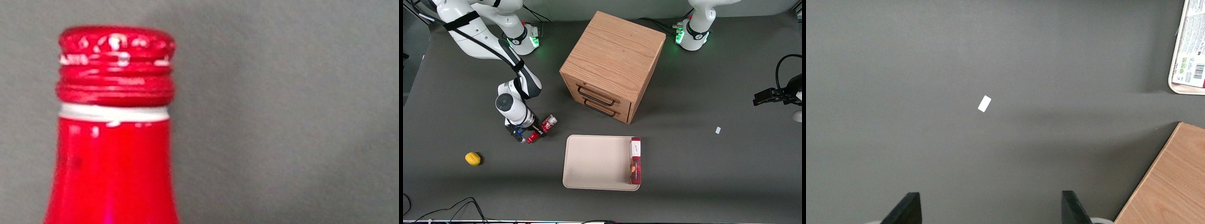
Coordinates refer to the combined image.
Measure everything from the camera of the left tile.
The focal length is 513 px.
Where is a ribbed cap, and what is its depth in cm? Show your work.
Location: (114, 64)
Endpoints: (60, 64), (171, 68)
Size in the image = sqrt((171 - 60)^2 + (68 - 64)^2) = 111 px
Actual size ≈ 2.4 cm
Depth = focal length * actual size / size in the image = 513 * 2.4 / 111 = 11.1 cm
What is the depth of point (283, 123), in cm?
14.8
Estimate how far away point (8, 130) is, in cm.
15.5
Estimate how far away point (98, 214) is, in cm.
10.7
